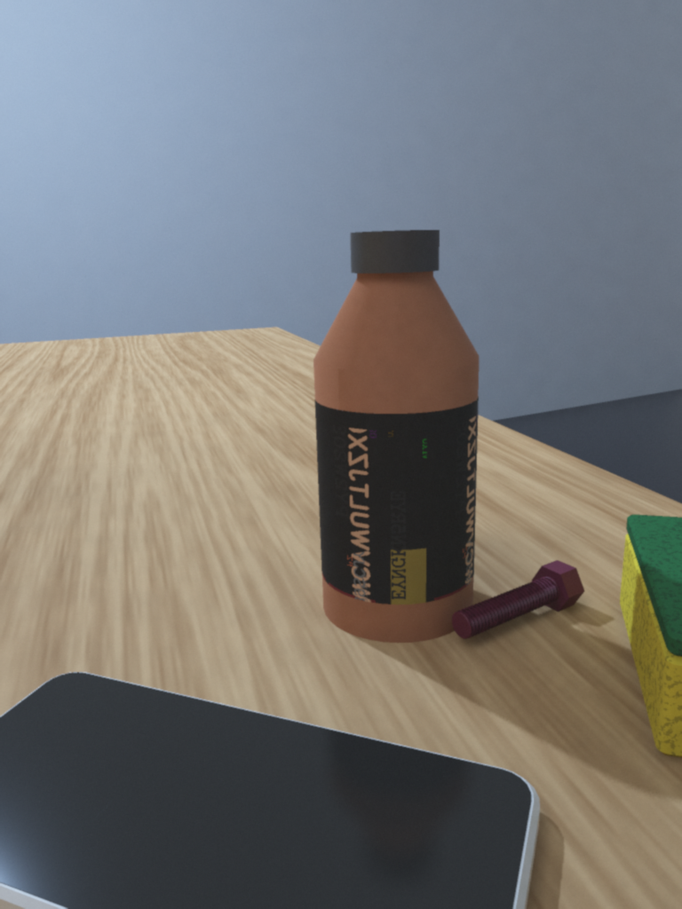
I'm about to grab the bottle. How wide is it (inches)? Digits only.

2.2

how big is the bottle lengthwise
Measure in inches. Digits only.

5.5

